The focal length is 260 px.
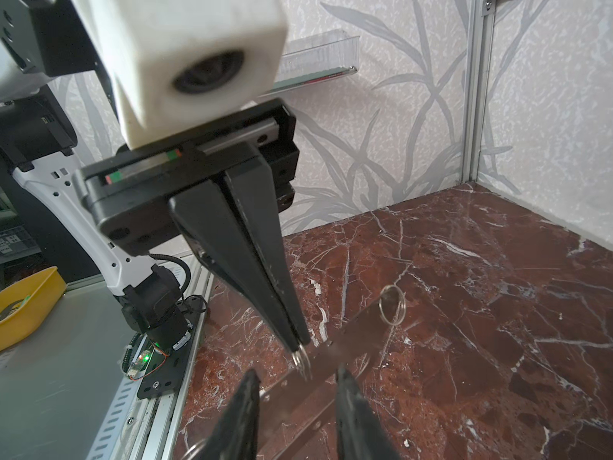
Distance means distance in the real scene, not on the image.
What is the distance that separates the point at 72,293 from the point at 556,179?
121.5cm

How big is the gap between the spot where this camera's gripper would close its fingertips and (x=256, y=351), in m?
0.370

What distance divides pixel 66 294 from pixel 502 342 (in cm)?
103.3

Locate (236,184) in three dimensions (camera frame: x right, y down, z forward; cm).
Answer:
(-3.1, -1.8, 11.0)

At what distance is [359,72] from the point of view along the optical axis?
2.025ft

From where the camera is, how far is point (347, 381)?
83 millimetres

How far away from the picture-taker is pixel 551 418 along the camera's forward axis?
0.285 m

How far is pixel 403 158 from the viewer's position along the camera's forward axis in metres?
0.729

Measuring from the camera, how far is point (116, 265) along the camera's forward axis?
0.365 meters

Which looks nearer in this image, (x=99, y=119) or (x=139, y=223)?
(x=139, y=223)

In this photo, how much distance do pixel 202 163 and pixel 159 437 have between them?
1.357 ft

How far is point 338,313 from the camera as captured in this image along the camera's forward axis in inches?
17.89

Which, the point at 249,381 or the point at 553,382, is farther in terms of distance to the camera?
the point at 553,382

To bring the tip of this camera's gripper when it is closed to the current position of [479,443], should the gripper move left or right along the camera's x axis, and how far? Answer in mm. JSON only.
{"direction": "right", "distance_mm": 186}

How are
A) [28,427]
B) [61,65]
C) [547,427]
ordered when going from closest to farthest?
[61,65], [547,427], [28,427]

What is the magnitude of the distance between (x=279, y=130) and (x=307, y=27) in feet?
1.822

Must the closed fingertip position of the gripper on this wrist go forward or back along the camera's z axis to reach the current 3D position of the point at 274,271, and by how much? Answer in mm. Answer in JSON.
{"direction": "forward", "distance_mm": 18}

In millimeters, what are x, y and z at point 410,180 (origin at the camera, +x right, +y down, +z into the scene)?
(296, -132, 760)

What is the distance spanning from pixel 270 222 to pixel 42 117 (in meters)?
0.384

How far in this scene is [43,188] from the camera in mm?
304

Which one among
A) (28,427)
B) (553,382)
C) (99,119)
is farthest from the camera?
(99,119)

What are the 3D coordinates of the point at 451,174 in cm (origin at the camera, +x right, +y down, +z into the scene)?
(41.2, -14.8, 76.7)

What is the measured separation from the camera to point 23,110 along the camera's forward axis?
0.948 ft

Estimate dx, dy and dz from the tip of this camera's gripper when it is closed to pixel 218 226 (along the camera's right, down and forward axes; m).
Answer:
(-0.031, -0.052, 0.012)

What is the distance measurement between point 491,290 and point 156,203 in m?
0.490

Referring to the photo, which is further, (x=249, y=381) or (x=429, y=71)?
(x=429, y=71)

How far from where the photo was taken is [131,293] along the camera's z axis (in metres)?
0.371
